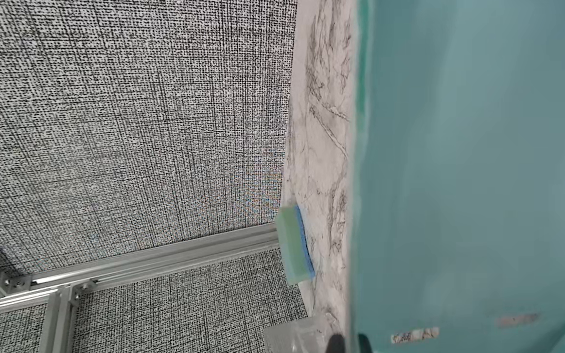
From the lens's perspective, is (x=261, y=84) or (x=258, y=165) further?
(x=258, y=165)

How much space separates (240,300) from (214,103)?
0.364 m

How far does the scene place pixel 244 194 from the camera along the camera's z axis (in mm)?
686

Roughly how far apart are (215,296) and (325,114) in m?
0.456

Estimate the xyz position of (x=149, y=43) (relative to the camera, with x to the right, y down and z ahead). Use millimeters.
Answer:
(-167, -162, 462)

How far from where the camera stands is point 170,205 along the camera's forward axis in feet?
2.150

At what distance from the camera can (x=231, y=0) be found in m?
0.444

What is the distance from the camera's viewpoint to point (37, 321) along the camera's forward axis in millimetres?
647

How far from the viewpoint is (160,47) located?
46.9 centimetres

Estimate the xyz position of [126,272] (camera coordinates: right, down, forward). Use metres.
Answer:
(-0.283, 0.167, 0.684)

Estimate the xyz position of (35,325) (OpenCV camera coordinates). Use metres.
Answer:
(-0.402, 0.232, 0.644)

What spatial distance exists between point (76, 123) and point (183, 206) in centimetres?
21.9

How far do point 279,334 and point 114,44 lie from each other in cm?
40.3

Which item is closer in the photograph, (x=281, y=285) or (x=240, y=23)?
(x=240, y=23)

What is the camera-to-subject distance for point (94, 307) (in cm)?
67.0

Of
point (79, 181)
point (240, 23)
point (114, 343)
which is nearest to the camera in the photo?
point (240, 23)

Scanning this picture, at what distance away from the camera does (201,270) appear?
72.2 cm

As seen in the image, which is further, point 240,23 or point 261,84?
point 261,84

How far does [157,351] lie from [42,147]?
0.352 metres

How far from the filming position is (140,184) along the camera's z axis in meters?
0.605

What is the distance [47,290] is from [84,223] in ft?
0.439

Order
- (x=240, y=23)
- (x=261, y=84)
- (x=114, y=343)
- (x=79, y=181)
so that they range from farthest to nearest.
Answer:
1. (x=114, y=343)
2. (x=79, y=181)
3. (x=261, y=84)
4. (x=240, y=23)

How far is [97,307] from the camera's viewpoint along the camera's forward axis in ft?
2.196
